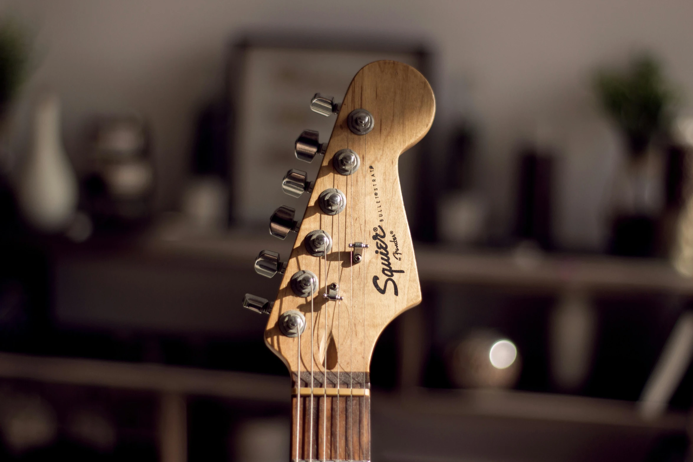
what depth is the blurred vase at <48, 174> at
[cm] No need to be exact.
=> 156 cm, roughly.
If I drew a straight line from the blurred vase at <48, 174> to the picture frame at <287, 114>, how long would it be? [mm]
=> Just about 467 mm.
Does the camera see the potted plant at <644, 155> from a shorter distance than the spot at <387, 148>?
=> no
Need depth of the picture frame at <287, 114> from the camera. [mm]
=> I'd say 1608 mm.
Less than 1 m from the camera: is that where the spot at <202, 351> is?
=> no
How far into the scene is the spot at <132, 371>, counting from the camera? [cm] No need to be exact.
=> Depth: 155 cm.
